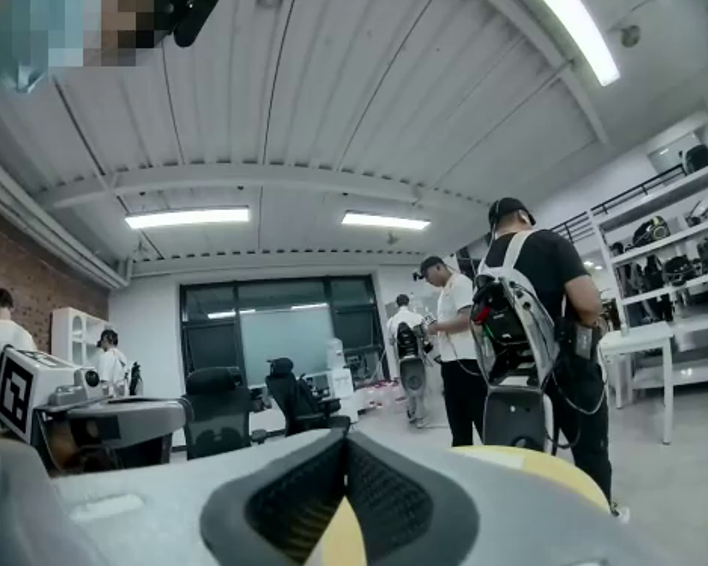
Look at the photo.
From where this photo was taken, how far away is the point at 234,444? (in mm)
1174 mm.
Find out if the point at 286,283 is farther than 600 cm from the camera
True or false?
False.
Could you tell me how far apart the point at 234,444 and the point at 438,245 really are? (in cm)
474.6 cm.
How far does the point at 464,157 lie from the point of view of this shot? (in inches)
94.4 in.
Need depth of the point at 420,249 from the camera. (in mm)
4796 mm.
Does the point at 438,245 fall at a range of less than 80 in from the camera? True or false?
False.
